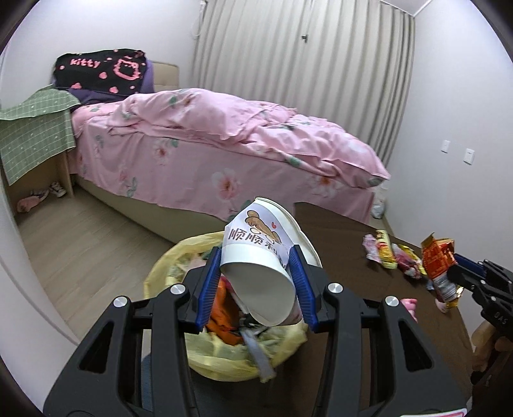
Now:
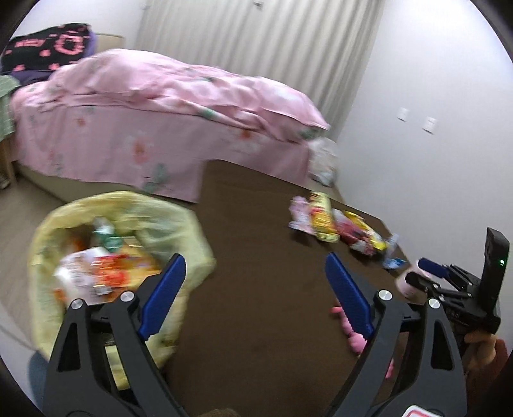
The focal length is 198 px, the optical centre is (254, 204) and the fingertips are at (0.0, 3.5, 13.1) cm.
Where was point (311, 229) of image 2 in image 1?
[379, 259]
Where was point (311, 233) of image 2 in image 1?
[378, 262]
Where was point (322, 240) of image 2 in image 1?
[386, 267]
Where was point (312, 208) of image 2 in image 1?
[379, 244]
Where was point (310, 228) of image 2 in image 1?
[378, 259]
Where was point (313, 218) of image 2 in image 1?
[380, 251]
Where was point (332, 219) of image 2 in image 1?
[391, 251]
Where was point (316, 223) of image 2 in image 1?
[382, 254]
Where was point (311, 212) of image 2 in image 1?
[378, 246]
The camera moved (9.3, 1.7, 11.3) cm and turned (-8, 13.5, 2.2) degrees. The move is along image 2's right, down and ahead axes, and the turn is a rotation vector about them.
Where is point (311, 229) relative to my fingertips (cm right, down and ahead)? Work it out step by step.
Match in image 1: (379, 259)
Lens distortion: too large to triangulate
Depth ≈ 30.6 cm
Right of the camera ≈ 9.1 cm
Down from the camera ≈ 4.0 cm
Offset = (right, down, depth) − fingertips = (9.1, 4.0, 30.6) − (0.0, 3.5, 13.1) = (9.1, 0.5, 17.5) cm
Between the fingers? no
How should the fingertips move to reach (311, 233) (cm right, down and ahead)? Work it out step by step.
Match in image 1: (378, 262)
Lens distortion: too large to triangulate
Depth ≈ 29.7 cm
Right of the camera ≈ 8.9 cm
Down from the camera ≈ 4.5 cm
Offset = (right, down, depth) − fingertips = (8.9, 4.5, 29.7) − (0.0, 3.5, 13.1) = (8.9, 1.0, 16.6) cm
Between the fingers? no
